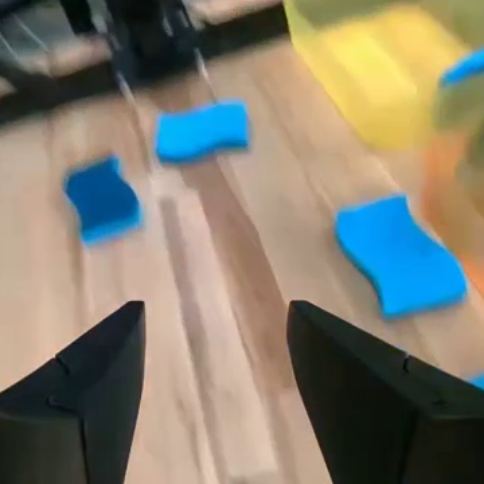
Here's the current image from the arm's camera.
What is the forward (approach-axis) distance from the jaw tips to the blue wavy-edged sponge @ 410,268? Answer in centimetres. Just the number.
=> 22.1
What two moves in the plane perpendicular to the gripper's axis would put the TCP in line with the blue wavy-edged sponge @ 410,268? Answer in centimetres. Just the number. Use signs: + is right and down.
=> [17.1, 8.4]
